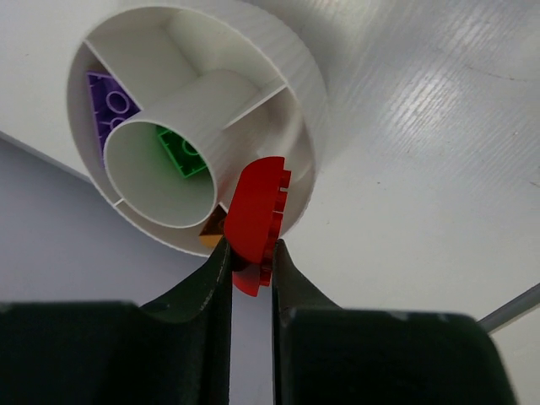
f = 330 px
Could the fingertips reach the orange lego at [212, 226] by traveling at most 6 cm in a straight line?
Answer:
No
Is the purple lego at [108, 105] or the round white tub at [287, 76] located farther from the gripper's fingertips?
Answer:
The purple lego
In the frame, which way do you look from the round white tub at [287, 76] to find the green lego at [181, 152]: down or up?
Answer:
Down
In which horizontal direction in the image must the green lego at [181, 152] be moved to line up with the gripper?
Answer:
Right
Which is it for the orange lego at [212, 226] to reach the red lego at [257, 219]: farther from the camera, or closer to it?
Answer:
Closer
The red lego at [257, 219] remains still. In the picture, must the purple lego at [108, 105] travel down or up to get to it?
Answer:
Down
Given the red lego at [257, 219], is the purple lego at [108, 105] left or right of it in the image?
Answer:
Left
